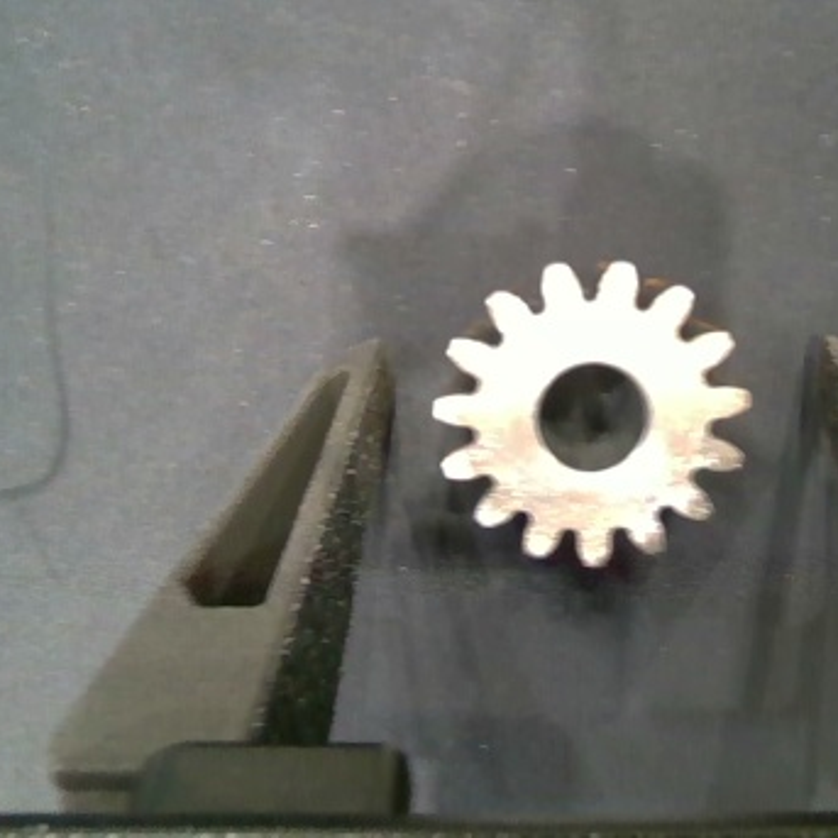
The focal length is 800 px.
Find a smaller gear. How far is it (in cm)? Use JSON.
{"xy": [607, 338], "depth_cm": 10.4}
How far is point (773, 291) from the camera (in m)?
0.127
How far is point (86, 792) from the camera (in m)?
0.061
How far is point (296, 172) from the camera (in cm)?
12.5
